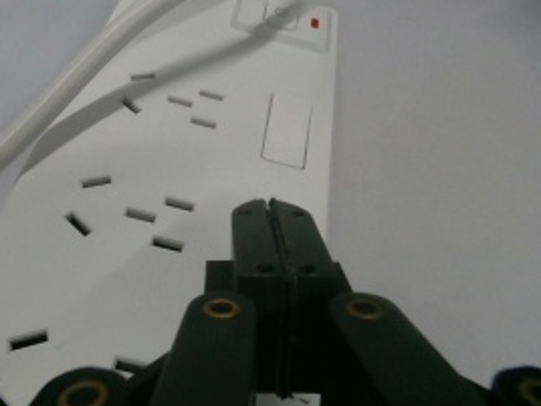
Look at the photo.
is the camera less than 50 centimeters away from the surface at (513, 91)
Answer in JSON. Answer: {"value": true}
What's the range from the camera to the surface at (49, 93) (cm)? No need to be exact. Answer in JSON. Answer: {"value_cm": 11}
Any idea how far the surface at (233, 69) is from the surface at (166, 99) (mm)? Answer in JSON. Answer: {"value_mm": 29}
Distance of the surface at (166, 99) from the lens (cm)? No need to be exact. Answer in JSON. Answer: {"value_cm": 14}
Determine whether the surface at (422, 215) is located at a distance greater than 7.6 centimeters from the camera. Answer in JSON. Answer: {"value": true}
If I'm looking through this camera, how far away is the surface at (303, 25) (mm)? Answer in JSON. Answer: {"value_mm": 175}
